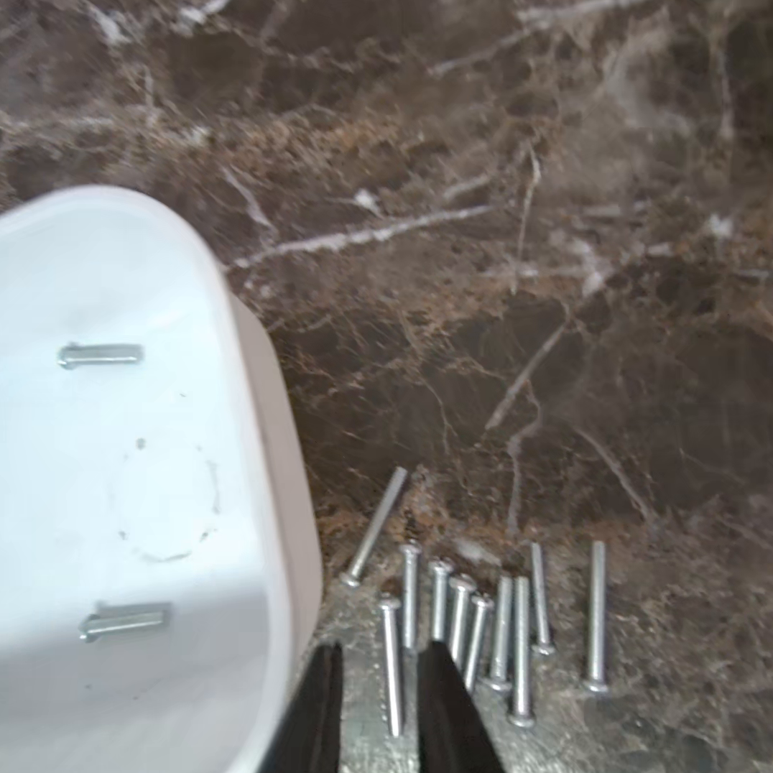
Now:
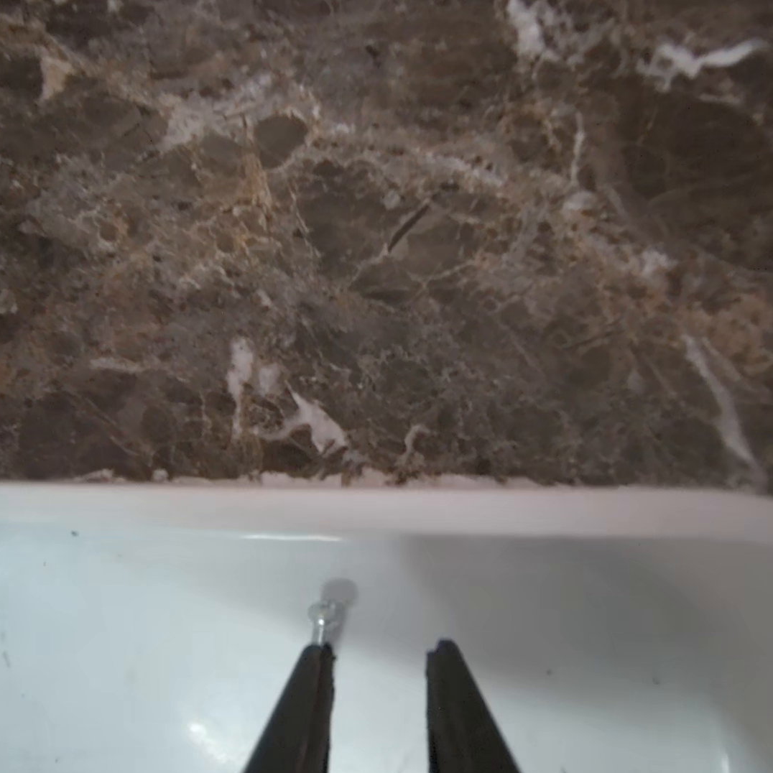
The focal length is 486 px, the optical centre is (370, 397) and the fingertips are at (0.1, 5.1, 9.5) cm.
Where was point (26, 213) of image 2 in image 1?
out of view
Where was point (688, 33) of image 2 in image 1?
out of view
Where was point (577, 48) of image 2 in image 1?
[140, 30]
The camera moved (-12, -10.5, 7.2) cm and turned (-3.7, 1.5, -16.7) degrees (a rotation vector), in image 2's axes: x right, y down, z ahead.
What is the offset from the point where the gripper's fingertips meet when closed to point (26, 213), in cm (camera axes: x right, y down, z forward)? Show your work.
In image 1: out of view, so can't triangulate
Depth by eye ≈ 16.2 cm
Right of the camera ≈ -11.5 cm
Down from the camera ≈ -5.7 cm
From the fingertips = (right, down, depth) − fingertips = (-11.5, -5.7, 16.2) − (0.1, 5.1, 9.5) = (-11.6, -10.8, 6.7) cm
If I closed now, would that point be between the fingertips? no
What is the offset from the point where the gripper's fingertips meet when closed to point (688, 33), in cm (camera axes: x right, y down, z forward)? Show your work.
In image 1: out of view, so can't triangulate
Depth by eye ≈ 13.5 cm
Right of the camera ≈ 8.9 cm
Down from the camera ≈ -9.5 cm
From the fingertips = (right, down, depth) − fingertips = (8.9, -9.5, 13.5) − (0.1, 5.1, 9.5) = (8.8, -14.6, 4.0) cm
If I closed now, would that point be between the fingertips? no
